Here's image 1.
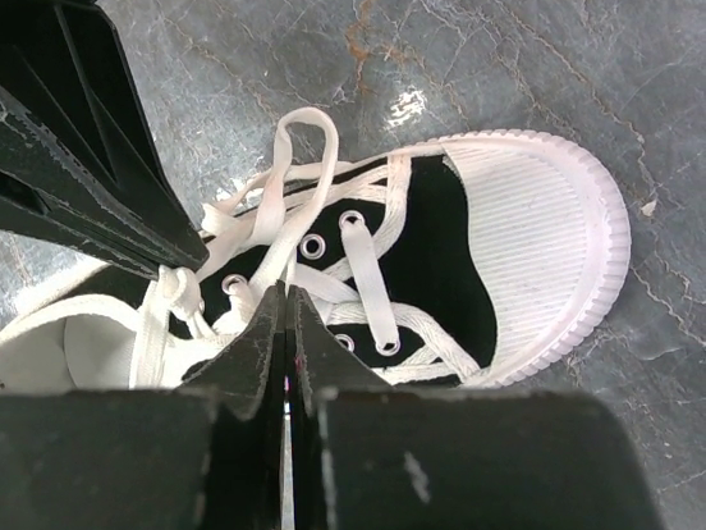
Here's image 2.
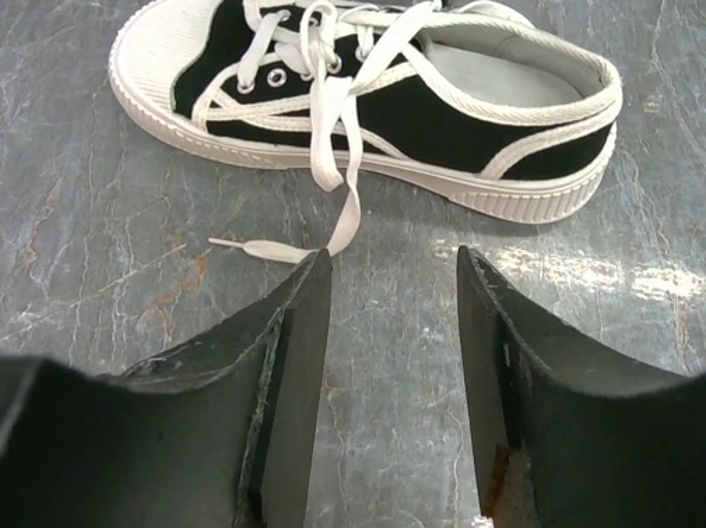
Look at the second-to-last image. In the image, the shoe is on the right.
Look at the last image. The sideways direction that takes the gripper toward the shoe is right.
